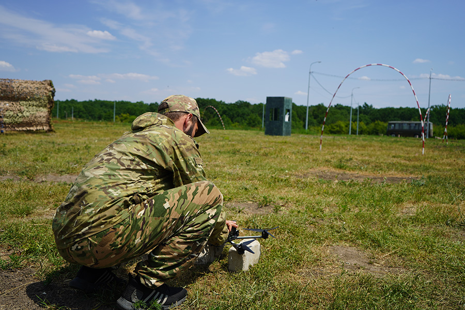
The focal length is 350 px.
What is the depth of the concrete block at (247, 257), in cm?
314.3
